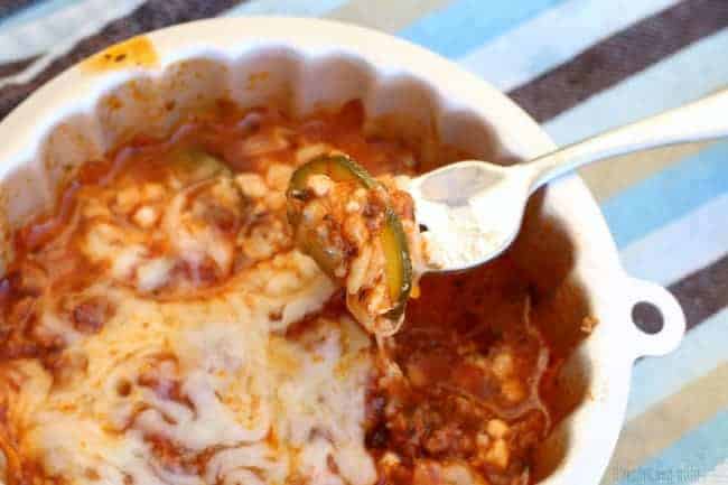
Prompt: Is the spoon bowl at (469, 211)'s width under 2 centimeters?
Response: no

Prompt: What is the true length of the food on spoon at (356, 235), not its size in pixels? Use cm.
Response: 6 centimeters or so.

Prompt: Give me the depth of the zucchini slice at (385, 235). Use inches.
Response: I'd say 19 inches.

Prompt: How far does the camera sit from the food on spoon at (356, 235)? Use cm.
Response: 48 centimeters from the camera.

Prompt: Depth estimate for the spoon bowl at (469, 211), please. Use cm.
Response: 50 centimeters, roughly.

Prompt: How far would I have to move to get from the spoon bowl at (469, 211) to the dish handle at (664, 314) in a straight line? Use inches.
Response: Somewhere around 3 inches.

